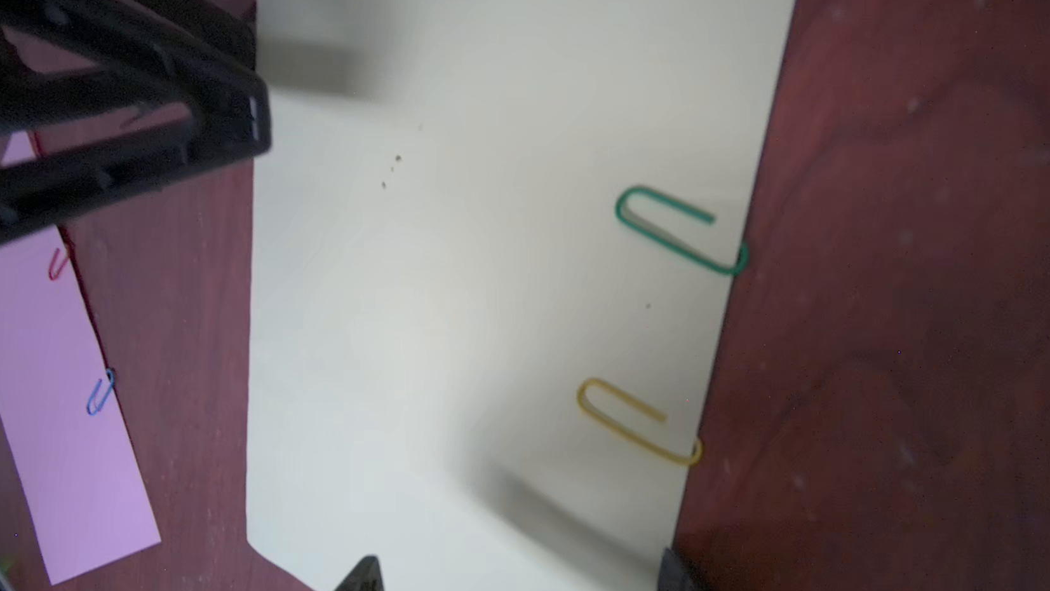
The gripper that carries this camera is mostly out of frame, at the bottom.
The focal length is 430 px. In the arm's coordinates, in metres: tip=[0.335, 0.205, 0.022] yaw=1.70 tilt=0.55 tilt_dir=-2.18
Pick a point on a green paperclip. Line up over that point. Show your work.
Green paperclip: at (629, 218)
Going straight down, the gripper lands at: (552, 546)
Offset right in the image ~ 0.018 m
Offset up in the image ~ 0.074 m
Image right, in the arm's axes = (cos(yaw), sin(yaw)) = (cos(1.70), sin(1.70)) = (-0.129, 0.992)
Image up, in the arm's axes = (-sin(yaw), cos(yaw)) = (-0.992, -0.129)
Move = offset right * image right + offset up * image up = 0.018 * (-0.129, 0.992) + 0.074 * (-0.992, -0.129) = (-0.076, 0.008) m
New position = tip + move = (0.335, 0.205) + (-0.076, 0.008) = (0.259, 0.213) m
Distance to move = sqrt((-0.076)**2 + 0.008**2) = 0.076 m
Lined up before the move (within 0.02 m)? 0.076 >= 0.02, so no
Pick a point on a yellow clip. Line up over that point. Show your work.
Yellow clip: at (633, 401)
Going straight down, the gripper lands at: (552, 546)
Offset right in the image ~ 0.019 m
Offset up in the image ~ 0.038 m
Image right, in the arm's axes = (cos(yaw), sin(yaw)) = (cos(1.70), sin(1.70)) = (-0.129, 0.992)
Image up, in the arm's axes = (-sin(yaw), cos(yaw)) = (-0.992, -0.129)
Move = offset right * image right + offset up * image up = 0.019 * (-0.129, 0.992) + 0.038 * (-0.992, -0.129) = (-0.040, 0.014) m
New position = tip + move = (0.335, 0.205) + (-0.040, 0.014) = (0.295, 0.219) m
Distance to move = sqrt((-0.040)**2 + 0.014**2) = 0.042 m
Lined up before the move (within 0.02 m)? 0.042 >= 0.02, so no
